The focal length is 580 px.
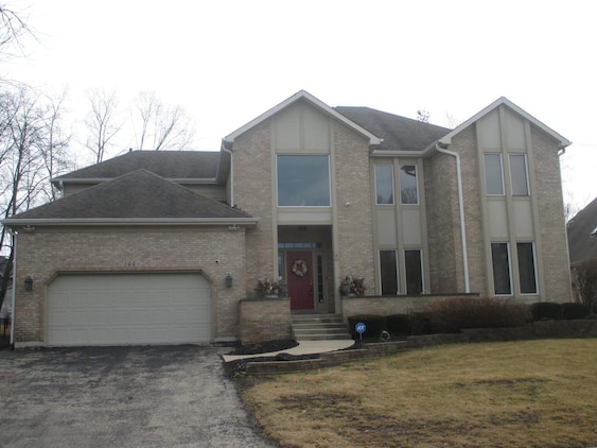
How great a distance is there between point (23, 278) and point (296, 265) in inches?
342

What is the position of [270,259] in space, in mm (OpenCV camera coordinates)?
(-884, 1138, 18641)

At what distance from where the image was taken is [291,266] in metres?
20.5

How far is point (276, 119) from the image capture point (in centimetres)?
1964

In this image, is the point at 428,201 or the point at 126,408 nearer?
the point at 126,408

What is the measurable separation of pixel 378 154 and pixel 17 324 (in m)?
12.7

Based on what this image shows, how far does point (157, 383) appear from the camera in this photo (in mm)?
11538

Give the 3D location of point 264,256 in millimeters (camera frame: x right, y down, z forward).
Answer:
(-1089, 1037, 18655)

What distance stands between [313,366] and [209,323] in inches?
225

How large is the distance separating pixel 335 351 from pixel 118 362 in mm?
5214

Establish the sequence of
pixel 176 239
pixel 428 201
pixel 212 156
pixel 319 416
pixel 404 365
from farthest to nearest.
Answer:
pixel 212 156
pixel 428 201
pixel 176 239
pixel 404 365
pixel 319 416

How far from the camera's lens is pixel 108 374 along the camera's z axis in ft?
41.2

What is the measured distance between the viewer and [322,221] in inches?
762

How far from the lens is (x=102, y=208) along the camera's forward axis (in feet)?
57.0

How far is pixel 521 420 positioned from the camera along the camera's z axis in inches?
311

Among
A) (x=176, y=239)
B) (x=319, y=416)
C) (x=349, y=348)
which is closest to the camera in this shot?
(x=319, y=416)

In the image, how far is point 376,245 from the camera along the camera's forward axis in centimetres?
2039

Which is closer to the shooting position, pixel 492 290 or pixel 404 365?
pixel 404 365

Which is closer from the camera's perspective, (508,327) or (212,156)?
(508,327)

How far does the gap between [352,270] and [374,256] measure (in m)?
1.49

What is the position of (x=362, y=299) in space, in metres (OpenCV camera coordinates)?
(1.89, 2.25, 17.30)

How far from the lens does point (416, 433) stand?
24.7 feet

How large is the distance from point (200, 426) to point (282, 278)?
38.9 feet
